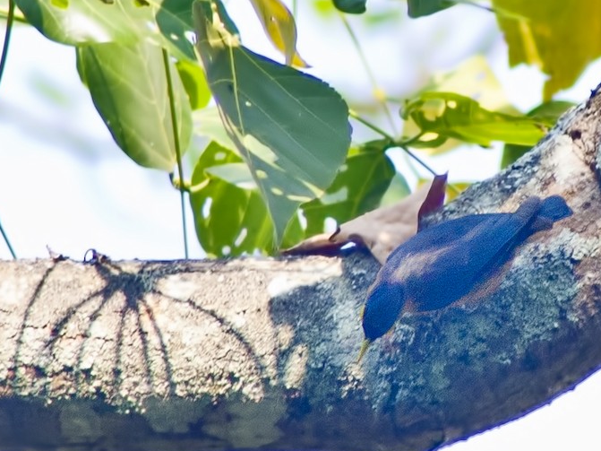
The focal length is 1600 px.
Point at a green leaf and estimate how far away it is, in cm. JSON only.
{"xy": [274, 122], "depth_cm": 82.5}
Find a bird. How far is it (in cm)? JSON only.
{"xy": [450, 262], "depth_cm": 80.5}
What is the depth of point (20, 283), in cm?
83.0
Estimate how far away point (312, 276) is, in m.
0.851
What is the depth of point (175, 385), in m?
0.805
